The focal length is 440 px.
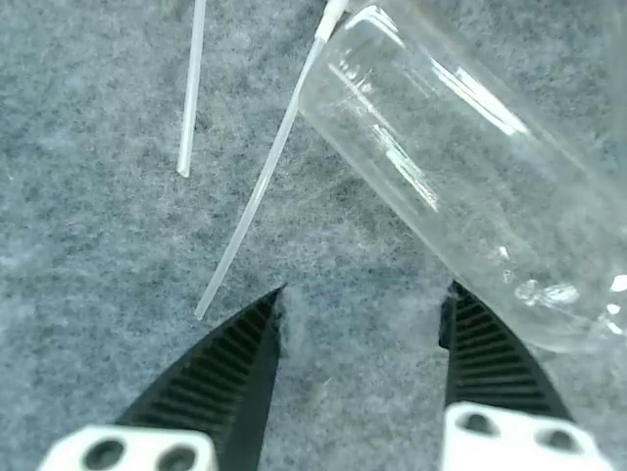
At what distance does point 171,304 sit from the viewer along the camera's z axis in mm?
136

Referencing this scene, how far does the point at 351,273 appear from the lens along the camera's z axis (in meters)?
0.133

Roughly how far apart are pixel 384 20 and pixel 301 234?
0.232 ft

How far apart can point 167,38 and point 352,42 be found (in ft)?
0.193

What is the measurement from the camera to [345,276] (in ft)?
0.438

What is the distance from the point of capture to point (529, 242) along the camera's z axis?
13.1cm

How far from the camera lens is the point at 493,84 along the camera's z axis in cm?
13.4

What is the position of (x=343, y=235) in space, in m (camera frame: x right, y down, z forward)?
(0.009, 0.000, 0.134)

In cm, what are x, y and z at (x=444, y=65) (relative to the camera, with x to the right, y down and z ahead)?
(4.0, -5.2, 13.5)

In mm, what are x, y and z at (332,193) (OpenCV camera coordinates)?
(6, -13, 135)

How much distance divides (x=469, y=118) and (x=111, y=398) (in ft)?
0.454

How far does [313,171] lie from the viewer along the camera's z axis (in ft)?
0.446

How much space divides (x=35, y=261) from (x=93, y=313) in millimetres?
25

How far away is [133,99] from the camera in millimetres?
141

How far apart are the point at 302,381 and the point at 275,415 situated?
0.013m

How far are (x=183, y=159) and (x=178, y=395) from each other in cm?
7.7

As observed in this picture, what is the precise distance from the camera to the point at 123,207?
139 mm

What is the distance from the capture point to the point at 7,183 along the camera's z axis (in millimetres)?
143
